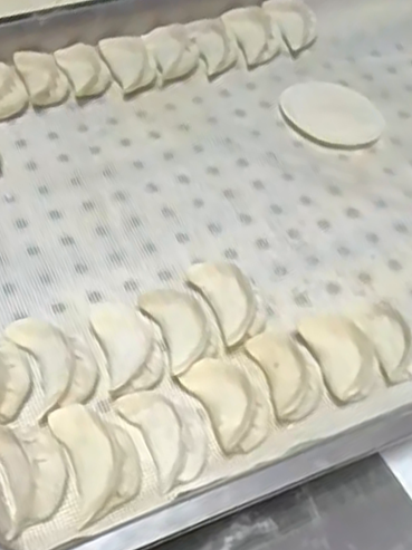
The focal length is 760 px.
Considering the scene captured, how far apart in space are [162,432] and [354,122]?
31.6 centimetres

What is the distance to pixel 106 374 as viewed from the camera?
1.407 ft

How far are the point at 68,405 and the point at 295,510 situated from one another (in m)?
0.131

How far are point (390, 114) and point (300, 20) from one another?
4.31 inches

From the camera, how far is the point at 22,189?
0.514 metres

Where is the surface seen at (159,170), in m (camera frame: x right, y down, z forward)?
(-0.034, -0.076, 0.547)

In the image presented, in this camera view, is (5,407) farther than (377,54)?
No

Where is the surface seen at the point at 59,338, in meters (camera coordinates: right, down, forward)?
(-0.082, 0.036, 0.418)

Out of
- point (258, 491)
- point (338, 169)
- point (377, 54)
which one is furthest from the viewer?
point (377, 54)

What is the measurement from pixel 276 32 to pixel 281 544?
1.333ft

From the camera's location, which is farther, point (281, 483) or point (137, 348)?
point (137, 348)

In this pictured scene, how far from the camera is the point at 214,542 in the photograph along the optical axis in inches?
15.44

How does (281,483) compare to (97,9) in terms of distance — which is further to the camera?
(97,9)

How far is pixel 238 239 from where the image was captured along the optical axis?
51.6 centimetres

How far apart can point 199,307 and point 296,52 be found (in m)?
0.297

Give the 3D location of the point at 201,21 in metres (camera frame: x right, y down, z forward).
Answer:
(-0.004, -0.208, 0.618)

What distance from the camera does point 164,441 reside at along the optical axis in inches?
15.46

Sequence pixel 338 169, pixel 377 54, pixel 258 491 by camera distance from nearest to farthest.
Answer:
pixel 258 491, pixel 338 169, pixel 377 54

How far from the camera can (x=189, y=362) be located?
42.8 centimetres

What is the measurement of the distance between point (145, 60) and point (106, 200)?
5.01 inches

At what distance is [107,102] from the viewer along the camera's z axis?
57.8 centimetres

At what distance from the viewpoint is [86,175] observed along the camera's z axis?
0.531m

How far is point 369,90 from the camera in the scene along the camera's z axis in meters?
0.629
